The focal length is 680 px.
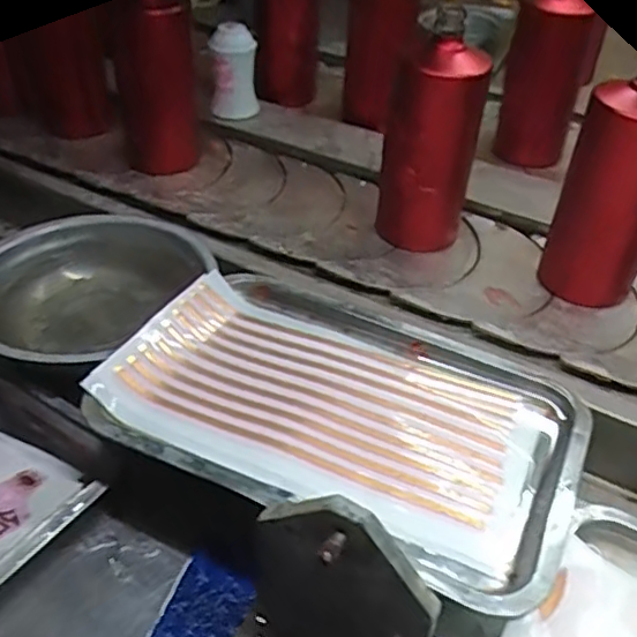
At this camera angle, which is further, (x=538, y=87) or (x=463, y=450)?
(x=538, y=87)

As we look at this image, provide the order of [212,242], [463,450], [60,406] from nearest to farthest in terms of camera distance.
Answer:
[463,450] → [60,406] → [212,242]

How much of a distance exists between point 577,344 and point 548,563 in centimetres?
24.1

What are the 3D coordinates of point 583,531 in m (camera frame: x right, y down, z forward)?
(0.170, 0.136, 0.432)

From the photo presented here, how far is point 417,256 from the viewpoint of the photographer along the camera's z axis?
2.154ft

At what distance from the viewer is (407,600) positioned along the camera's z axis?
1.020 feet

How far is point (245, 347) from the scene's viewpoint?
1.618ft

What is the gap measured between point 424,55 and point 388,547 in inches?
17.20

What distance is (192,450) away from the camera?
1.361 feet

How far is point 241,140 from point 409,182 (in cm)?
27.0

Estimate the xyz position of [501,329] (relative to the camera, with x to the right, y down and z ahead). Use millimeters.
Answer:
(154, 9, 569)

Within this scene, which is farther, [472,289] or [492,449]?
[472,289]

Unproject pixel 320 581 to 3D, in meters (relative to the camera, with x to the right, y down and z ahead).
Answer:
(0.001, 0.132, 0.340)

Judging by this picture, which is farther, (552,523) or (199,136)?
(199,136)

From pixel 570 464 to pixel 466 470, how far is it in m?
0.06

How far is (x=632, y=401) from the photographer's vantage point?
51.6 centimetres

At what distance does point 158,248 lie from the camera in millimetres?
658

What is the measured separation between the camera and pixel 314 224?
2.286 ft

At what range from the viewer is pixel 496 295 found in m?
0.61

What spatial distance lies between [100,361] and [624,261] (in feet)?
1.44

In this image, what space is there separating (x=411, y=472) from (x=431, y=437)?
40 millimetres

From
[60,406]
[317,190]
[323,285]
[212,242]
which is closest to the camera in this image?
[60,406]

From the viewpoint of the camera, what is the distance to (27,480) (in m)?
0.46
